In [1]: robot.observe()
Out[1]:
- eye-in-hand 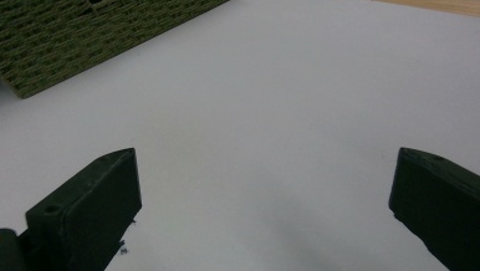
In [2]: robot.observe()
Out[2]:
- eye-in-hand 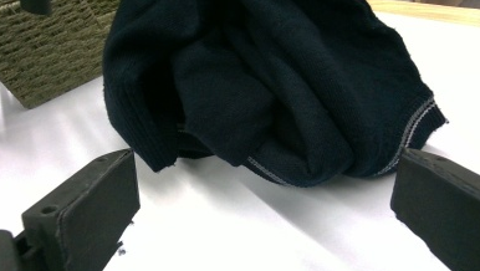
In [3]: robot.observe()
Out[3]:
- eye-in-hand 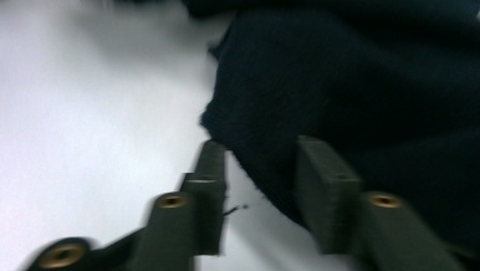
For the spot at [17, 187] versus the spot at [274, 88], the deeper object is the spot at [17, 187].
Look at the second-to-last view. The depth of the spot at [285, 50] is 7 inches.
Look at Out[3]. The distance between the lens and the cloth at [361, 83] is 5 inches.
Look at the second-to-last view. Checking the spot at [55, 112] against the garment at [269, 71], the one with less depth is the garment at [269, 71].
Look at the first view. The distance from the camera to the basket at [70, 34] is 14 inches.
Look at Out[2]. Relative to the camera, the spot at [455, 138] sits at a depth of 8 inches.
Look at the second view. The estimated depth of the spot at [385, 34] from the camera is 7 inches.
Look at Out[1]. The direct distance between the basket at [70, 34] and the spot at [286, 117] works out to 13 inches.
